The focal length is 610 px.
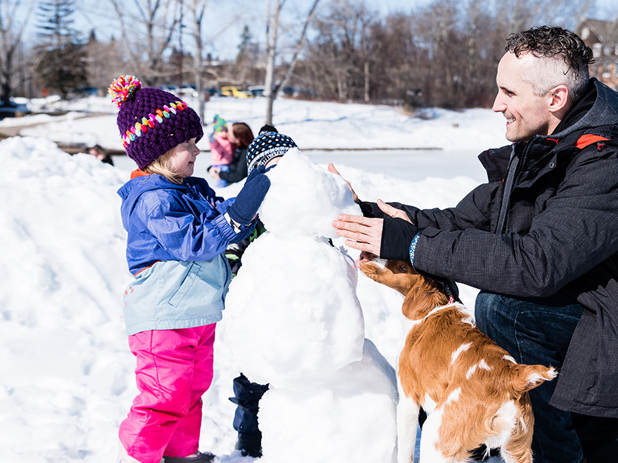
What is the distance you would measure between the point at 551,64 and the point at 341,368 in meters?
1.48

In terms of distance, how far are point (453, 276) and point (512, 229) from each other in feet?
1.73

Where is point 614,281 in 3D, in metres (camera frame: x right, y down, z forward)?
(1.21, 0.20, 2.41)

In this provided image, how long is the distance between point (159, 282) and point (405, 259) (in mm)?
1126

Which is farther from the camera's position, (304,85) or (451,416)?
(304,85)

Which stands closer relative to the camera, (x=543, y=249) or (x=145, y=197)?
(x=543, y=249)

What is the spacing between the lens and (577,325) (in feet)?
7.92

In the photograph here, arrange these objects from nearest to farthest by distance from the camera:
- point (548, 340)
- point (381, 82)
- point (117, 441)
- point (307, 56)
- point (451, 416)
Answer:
point (451, 416) < point (548, 340) < point (117, 441) < point (307, 56) < point (381, 82)

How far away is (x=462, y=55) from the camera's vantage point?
4416 cm

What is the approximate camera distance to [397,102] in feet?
137

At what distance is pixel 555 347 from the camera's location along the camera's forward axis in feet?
8.22

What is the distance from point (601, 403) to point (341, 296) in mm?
1064

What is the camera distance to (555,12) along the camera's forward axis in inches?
1663

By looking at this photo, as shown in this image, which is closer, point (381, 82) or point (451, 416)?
point (451, 416)

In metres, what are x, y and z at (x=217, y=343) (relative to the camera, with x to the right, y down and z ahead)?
(-0.66, 0.81, 4.47)

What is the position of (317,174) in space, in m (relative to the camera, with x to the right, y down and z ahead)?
(0.03, -0.23, 2.39)

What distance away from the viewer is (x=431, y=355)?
7.37ft

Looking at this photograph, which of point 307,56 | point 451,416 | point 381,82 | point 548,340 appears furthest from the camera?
point 381,82

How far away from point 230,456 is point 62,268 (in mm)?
2707

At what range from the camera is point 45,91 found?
50.4m

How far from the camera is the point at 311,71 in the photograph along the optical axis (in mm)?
29512

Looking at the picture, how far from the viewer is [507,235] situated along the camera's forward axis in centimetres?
224

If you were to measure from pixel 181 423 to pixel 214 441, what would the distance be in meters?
0.47
